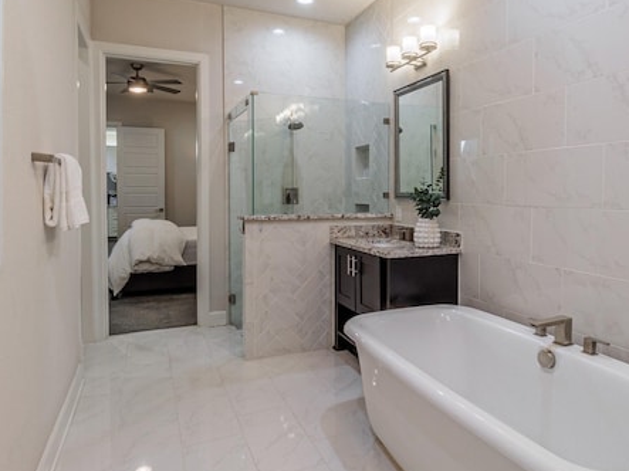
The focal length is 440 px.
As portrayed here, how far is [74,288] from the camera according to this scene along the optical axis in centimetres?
279

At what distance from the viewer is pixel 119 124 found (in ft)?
22.3

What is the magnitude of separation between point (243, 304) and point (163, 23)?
2.39m

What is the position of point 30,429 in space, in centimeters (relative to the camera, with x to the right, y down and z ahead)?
(-103, 70, 171)

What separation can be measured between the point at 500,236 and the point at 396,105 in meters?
1.40

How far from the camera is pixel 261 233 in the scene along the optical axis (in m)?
3.19

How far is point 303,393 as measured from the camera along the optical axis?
2.66 metres

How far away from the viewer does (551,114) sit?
1.97m

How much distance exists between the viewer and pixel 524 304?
2.19 metres

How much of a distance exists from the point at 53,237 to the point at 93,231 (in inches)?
57.5

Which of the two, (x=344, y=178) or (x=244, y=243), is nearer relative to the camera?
(x=244, y=243)

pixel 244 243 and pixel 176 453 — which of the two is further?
pixel 244 243

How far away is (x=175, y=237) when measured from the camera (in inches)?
195

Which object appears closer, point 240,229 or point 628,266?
point 628,266

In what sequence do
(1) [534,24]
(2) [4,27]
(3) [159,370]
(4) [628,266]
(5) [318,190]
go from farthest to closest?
1. (5) [318,190]
2. (3) [159,370]
3. (1) [534,24]
4. (4) [628,266]
5. (2) [4,27]

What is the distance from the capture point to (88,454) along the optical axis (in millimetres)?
2110

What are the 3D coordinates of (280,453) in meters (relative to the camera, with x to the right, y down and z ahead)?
(-0.15, 0.98, 2.06)

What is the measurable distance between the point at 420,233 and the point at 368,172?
3.41ft

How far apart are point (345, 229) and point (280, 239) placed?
0.51 metres

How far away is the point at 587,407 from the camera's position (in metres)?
1.60

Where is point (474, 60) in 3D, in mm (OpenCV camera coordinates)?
(921, -1005, 2445)

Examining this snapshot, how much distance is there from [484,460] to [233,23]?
12.2 feet

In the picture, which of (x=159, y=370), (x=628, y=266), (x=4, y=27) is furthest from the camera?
(x=159, y=370)
